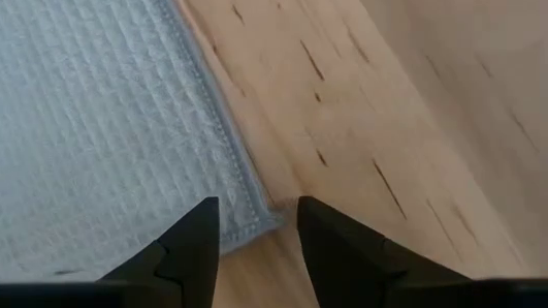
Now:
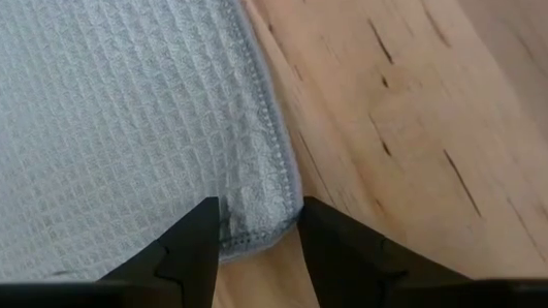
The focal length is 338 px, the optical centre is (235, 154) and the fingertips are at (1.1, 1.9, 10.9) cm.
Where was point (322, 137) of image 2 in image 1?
[264, 150]
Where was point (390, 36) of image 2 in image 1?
[320, 56]
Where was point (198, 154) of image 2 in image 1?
[154, 168]
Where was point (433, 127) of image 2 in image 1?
[361, 137]
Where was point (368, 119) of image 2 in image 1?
[305, 132]
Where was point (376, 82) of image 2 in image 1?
[310, 97]
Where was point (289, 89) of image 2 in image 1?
[234, 106]
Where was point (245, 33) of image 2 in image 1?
[193, 56]
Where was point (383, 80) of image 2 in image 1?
[316, 95]
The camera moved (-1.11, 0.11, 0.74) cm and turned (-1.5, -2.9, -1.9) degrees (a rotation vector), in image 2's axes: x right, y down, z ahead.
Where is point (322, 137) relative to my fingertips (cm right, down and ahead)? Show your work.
In image 1: (264, 150)
Lens distortion: small
Without the rotation = (264, 150) rotated by (1.5, 2.9, 1.9) degrees = (282, 142)
Disparity in x = 282 − 322 = -40 px
Pixels from centre = 282 − 235 = 47 px
Depth = (focal length × move right − pixels from centre × move ahead) / disparity = (338 × (-1.11) − 47 × 0.74) / (-40) = (-375.18 − 34.78) / (-40) = -409.96 / (-40) = 10.2 cm
Right of the camera = (x − centre x) × depth / focal length = (322 − 235) × 10.2 / 338 = 2.6 cm
Down from the camera = (y − centre y) × depth / focal length = (137 − 154) × 10.2 / 338 = -0.5 cm
Offset = (right, down, depth) − fingertips = (2.6, -0.5, 10.2) − (1.1, 1.9, 10.9) = (1.5, -2.4, -0.7) cm
Is that point where the fingertips would close? no
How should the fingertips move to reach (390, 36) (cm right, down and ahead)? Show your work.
In image 1: (320, 56)
Lens distortion: small
Without the rotation = (320, 56) rotated by (1.5, 2.9, 1.9) degrees = (343, 48)
Disparity in x = 343 − 390 = -47 px
Pixels from centre = 343 − 235 = 108 px
Depth = (focal length × move right − pixels from centre × move ahead) / disparity = (338 × (-1.11) − 108 × 0.74) / (-47) = (-375.18 − 79.92) / (-47) = -455.1 / (-47) = 9.7 cm
Right of the camera = (x − centre x) × depth / focal length = (390 − 235) × 9.7 / 338 = 4.4 cm
Down from the camera = (y − centre y) × depth / focal length = (36 − 154) × 9.7 / 338 = -3.4 cm
Offset = (right, down, depth) − fingertips = (4.4, -3.4, 9.7) − (1.1, 1.9, 10.9) = (3.3, -5.3, -1.2) cm
Is that point where the fingertips would close? no
